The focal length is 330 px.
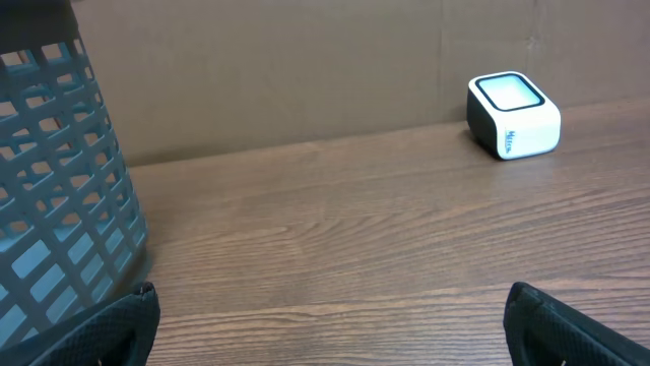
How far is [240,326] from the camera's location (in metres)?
0.29

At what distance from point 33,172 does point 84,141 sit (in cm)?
6.0

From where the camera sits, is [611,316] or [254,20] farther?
[254,20]

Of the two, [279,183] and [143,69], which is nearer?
[279,183]

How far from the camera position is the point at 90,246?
0.28 meters

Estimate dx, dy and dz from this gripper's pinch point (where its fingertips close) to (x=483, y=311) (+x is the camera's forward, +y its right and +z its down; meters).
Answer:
(0.173, 0.129, 0.071)

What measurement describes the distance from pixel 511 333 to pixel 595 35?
66.0 centimetres

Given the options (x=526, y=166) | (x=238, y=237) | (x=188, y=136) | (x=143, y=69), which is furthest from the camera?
(x=188, y=136)

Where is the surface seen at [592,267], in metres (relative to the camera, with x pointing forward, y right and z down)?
(0.287, 0.234, 0.074)

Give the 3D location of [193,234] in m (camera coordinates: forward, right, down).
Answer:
(0.428, -0.174, 0.066)

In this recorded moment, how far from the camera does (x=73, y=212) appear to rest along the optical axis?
0.26m

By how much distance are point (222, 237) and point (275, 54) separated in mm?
334

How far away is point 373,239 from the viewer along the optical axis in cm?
36.4

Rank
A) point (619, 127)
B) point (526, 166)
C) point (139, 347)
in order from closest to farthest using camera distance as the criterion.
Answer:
point (139, 347) → point (526, 166) → point (619, 127)

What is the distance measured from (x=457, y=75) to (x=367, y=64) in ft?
0.53

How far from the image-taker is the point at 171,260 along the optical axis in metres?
0.39

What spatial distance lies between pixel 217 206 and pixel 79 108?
0.23m

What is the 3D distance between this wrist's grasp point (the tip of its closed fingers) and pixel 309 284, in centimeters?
23.7

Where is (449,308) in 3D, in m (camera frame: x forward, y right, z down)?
(0.276, 0.103, 0.105)

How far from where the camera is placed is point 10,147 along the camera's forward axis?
21.4cm

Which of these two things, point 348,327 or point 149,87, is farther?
point 149,87

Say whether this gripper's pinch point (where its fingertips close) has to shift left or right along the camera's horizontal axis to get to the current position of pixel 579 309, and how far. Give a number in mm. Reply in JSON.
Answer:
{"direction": "right", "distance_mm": 200}

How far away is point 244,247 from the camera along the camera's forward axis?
387 millimetres

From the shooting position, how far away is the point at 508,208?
0.37m

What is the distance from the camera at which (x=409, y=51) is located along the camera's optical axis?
0.56m

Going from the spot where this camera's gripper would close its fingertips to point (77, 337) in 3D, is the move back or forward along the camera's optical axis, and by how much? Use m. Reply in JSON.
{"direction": "back", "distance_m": 0.029}

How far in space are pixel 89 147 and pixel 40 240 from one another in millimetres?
90
